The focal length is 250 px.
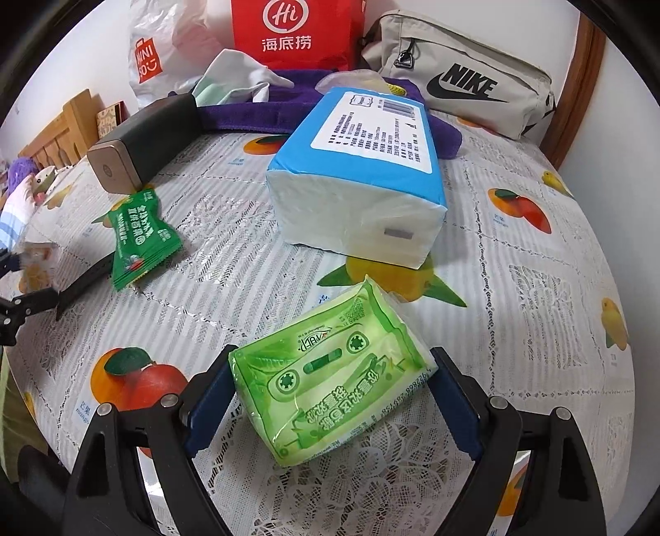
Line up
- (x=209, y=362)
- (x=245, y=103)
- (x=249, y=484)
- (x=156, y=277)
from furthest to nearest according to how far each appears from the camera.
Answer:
(x=245, y=103) > (x=156, y=277) > (x=209, y=362) > (x=249, y=484)

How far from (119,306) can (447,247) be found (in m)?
0.229

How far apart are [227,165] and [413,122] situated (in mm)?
167

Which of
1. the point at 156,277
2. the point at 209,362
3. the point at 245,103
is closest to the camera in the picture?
the point at 209,362

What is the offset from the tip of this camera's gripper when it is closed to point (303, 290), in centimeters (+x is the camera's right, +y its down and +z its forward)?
(-1.8, -3.1, 0.8)

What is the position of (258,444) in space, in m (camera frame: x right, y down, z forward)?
(-0.034, 0.073, 0.092)

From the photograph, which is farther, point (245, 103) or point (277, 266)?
point (245, 103)

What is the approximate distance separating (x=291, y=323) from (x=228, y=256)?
0.073 meters

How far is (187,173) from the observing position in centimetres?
20.0

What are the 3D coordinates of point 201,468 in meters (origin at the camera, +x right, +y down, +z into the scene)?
(-0.062, 0.087, 0.081)

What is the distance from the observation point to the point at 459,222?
0.177 metres

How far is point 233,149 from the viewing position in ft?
0.724

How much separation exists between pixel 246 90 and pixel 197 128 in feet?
0.298

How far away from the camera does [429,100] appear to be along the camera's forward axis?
324mm

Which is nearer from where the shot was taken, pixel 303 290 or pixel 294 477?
pixel 294 477

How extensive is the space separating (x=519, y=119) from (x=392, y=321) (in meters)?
0.467

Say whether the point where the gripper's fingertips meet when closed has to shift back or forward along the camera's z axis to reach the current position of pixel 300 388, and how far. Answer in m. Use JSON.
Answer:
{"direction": "back", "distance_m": 0.040}

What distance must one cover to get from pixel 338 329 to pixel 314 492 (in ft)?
0.248

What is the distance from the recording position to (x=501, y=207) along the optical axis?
0.196 m

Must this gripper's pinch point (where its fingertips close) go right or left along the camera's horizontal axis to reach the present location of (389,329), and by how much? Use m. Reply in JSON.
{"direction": "right", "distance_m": 0.021}

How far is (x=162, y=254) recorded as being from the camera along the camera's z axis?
134mm

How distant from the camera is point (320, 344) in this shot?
0.323 ft

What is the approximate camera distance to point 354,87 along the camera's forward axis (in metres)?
0.240

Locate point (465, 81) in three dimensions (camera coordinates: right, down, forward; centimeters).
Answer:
(21.0, -32.1, 27.2)

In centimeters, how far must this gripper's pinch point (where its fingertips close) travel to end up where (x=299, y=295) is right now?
3.6

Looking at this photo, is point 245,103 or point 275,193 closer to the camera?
point 275,193

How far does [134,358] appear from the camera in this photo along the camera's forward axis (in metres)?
0.108
